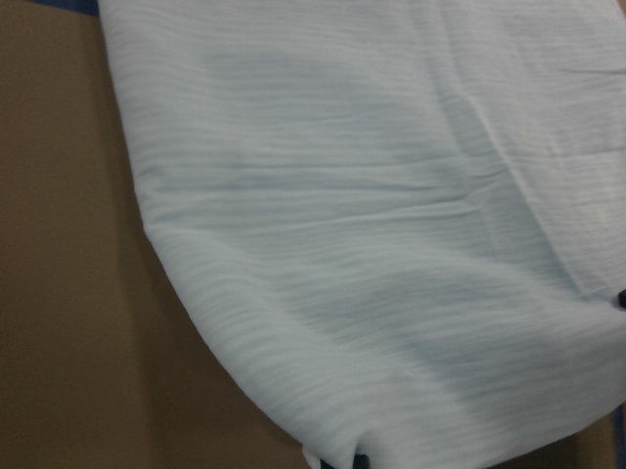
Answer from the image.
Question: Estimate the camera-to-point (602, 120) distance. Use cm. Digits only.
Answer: 29.5

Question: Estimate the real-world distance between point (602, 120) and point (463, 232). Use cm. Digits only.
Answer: 14.5

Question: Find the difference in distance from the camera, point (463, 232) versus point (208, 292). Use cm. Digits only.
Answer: 5.2

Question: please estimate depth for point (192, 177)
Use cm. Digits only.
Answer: 19.9

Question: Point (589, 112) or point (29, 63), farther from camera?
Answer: point (589, 112)

